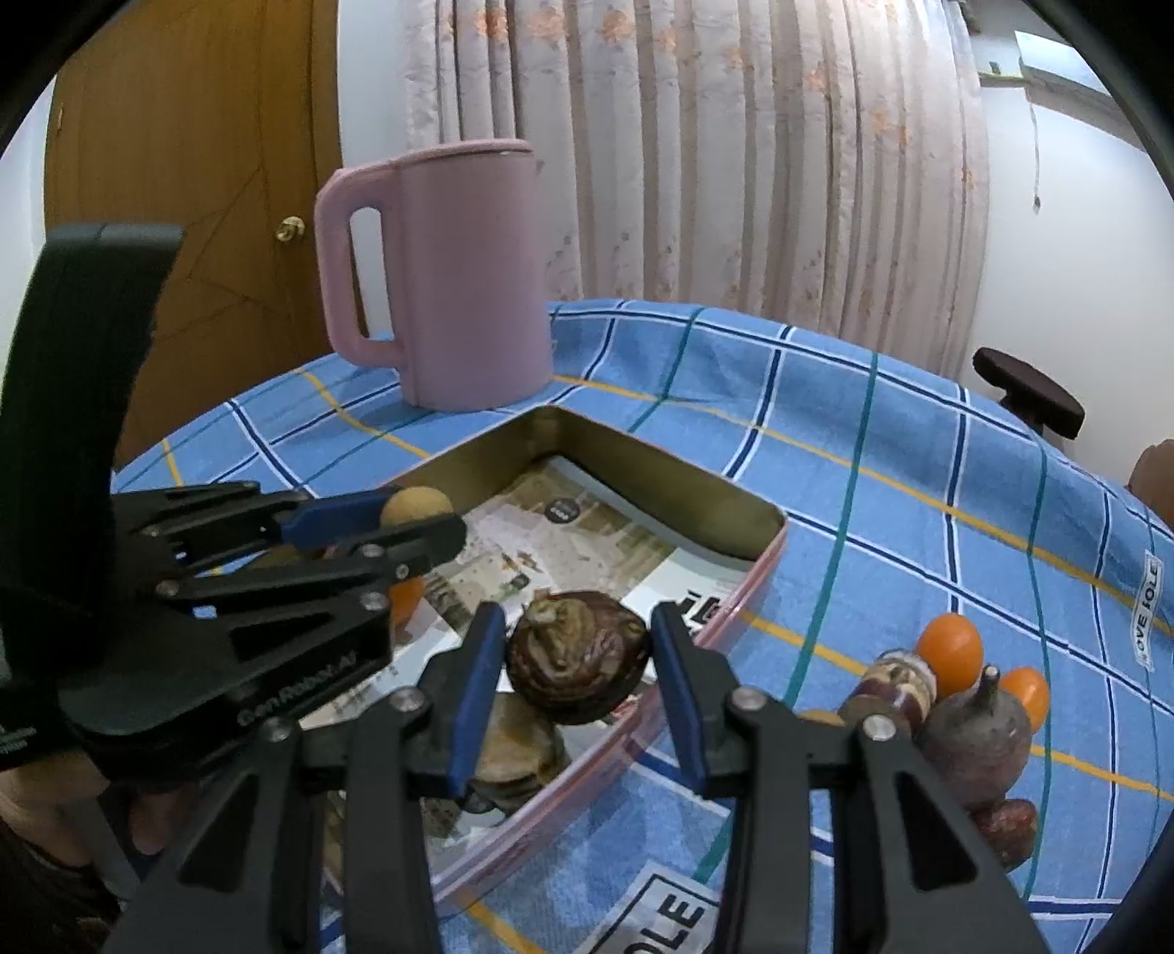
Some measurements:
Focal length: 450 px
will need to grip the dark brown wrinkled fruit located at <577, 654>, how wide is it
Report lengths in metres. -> 0.034 m
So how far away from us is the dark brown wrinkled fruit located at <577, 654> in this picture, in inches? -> 4.2 in
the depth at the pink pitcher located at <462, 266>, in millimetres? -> 287 mm
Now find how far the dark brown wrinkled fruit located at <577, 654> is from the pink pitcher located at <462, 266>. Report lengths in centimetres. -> 28.7 cm
